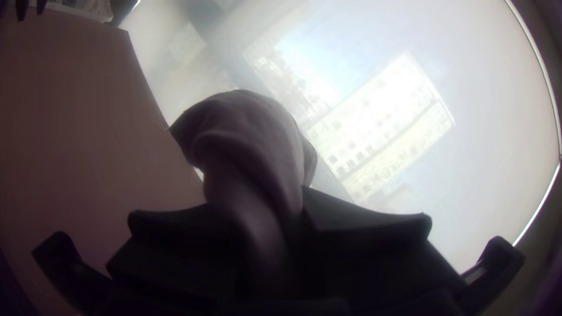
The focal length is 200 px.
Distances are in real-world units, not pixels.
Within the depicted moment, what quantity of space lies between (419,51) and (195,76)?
2.202ft

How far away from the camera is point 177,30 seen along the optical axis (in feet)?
1.854

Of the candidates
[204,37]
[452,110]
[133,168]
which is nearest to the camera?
[133,168]

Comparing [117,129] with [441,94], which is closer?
[117,129]

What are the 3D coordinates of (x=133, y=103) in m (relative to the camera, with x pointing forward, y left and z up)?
(0.340, 0.315, 0.066)

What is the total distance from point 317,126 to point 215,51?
37.1 cm

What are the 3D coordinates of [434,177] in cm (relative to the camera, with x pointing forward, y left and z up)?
(44.9, -44.0, -12.3)

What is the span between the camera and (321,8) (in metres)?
0.486

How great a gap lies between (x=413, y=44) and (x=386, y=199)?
44.9cm

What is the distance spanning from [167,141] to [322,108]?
0.381 metres

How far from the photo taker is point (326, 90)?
50.5cm

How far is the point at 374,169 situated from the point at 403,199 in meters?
0.134

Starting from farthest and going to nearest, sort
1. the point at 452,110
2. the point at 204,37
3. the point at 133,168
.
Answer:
the point at 204,37 > the point at 452,110 > the point at 133,168

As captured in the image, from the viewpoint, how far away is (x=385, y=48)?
46.2 cm

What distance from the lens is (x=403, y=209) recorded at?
1.569ft

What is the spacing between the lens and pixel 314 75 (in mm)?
508

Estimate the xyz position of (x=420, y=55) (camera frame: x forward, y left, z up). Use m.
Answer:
(0.439, -0.395, 0.225)

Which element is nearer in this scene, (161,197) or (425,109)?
(161,197)

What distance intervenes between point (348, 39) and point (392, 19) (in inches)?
6.44

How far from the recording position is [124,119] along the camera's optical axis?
0.977 feet

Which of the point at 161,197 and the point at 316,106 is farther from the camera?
the point at 316,106

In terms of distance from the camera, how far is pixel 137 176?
0.852 ft

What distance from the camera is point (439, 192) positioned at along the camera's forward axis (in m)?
0.443
